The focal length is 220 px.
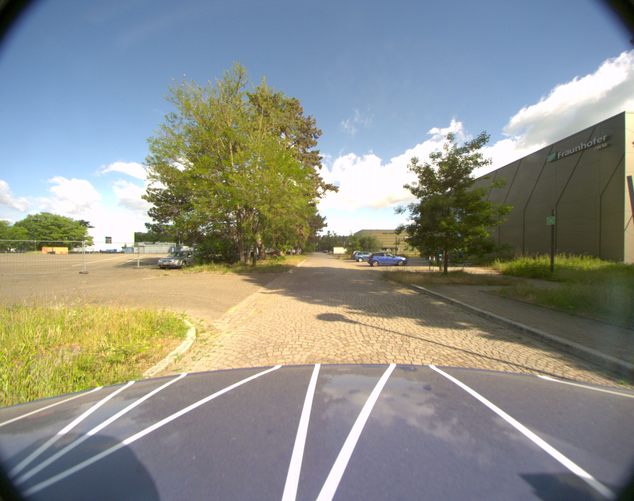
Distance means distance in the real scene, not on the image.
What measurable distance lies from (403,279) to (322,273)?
6191mm

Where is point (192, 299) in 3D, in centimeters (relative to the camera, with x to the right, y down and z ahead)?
(-427, 158, 756)

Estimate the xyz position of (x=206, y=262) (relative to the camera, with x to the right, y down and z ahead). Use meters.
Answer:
(-8.28, 0.67, 16.50)

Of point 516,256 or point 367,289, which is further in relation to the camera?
point 516,256

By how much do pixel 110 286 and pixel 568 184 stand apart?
30.0 metres

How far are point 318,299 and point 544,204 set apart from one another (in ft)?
74.5

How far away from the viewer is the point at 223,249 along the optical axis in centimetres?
1729

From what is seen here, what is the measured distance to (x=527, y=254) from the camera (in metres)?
20.2

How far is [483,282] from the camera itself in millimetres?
9520

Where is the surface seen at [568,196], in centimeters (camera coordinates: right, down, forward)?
(1896, -425, 1686)

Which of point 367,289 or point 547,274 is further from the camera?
point 547,274

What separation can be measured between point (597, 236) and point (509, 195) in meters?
8.40

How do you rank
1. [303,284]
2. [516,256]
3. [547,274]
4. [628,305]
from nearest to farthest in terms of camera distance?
[628,305]
[303,284]
[547,274]
[516,256]

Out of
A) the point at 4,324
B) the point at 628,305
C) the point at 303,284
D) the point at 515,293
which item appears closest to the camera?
the point at 4,324

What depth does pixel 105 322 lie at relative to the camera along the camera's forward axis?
3484 millimetres

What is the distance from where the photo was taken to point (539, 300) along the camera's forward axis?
6.32 metres

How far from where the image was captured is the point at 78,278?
12.6 metres

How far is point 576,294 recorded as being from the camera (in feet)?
18.0

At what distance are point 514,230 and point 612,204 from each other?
23.6 ft

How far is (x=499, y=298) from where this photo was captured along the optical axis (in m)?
7.29

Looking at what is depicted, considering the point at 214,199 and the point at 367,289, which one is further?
the point at 214,199

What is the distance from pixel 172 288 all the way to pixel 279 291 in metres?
4.58

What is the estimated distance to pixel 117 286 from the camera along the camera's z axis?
10000 mm
